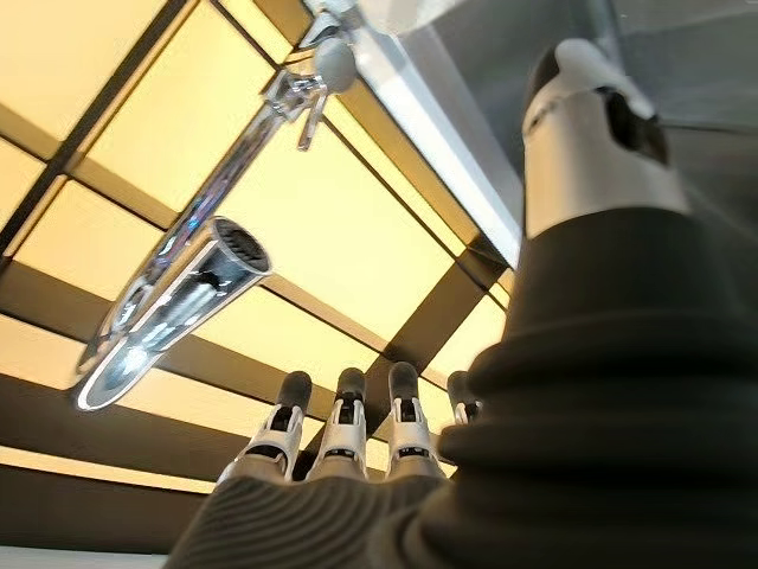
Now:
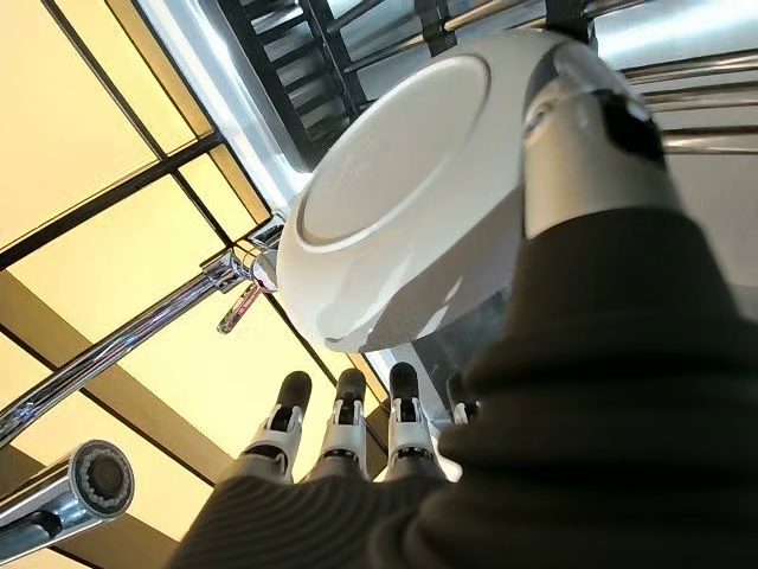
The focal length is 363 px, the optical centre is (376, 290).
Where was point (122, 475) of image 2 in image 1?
[256, 244]
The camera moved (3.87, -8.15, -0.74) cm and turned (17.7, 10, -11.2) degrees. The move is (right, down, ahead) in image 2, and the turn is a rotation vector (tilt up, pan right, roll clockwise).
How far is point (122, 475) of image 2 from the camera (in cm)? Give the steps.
Match in image 1: (256, 244)
Lens distortion: small
Corrected for the turn = (256, 244) rotated by (-17.7, -10, 11.2) degrees = (182, 326)
Parallax in y = 326 − 475 = -149 px
Pixels from centre = 326 − 290 = 36 px
Depth = (focal length × move down − pixels from centre × move ahead) / parallax = (363 × (-8.15) − 36 × (-0.74)) / (-149) = (-2958.45 − (-26.64)) / (-149) = -2931.81 / (-149) = 19.7 cm
